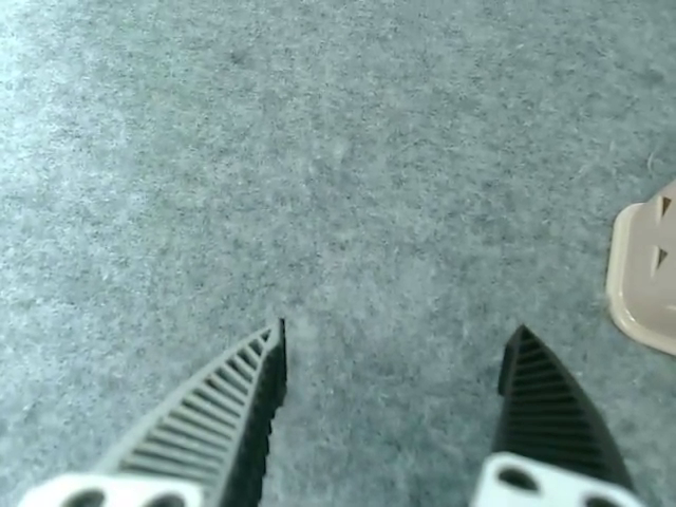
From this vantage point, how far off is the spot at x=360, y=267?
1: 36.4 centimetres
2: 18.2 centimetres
2
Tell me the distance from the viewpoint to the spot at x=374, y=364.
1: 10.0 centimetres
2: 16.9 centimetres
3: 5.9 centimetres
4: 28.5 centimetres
2
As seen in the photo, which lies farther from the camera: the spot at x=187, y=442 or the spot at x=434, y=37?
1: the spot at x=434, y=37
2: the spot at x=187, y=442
1
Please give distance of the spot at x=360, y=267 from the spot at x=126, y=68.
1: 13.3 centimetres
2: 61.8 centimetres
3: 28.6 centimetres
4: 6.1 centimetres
1
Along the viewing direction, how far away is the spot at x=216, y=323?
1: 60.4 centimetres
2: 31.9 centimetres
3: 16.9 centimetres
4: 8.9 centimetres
3
